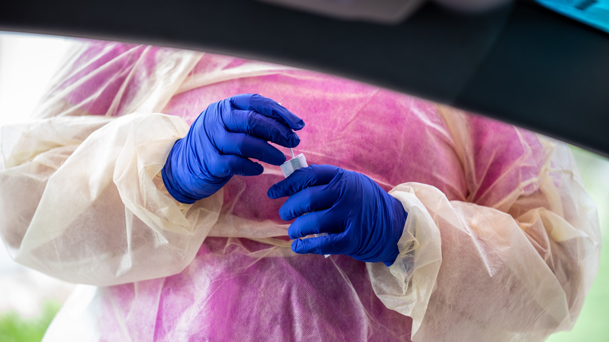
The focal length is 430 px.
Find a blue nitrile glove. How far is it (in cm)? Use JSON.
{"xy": [228, 145], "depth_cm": 44.6}
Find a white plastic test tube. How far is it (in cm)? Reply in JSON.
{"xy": [293, 167], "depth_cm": 47.7}
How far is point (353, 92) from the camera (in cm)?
58.9
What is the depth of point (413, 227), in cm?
48.8
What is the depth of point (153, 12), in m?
0.19
